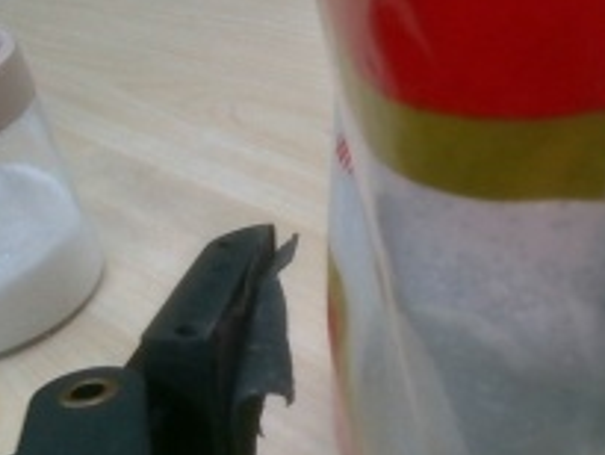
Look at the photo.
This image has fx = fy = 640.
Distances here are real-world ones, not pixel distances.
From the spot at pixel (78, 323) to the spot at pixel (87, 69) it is 24.2 cm.
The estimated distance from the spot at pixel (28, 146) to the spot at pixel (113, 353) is 7.4 cm.
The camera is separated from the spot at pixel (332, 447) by 18.6 cm.
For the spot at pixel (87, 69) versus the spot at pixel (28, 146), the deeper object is the spot at pixel (87, 69).
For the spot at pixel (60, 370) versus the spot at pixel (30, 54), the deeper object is the spot at pixel (30, 54).
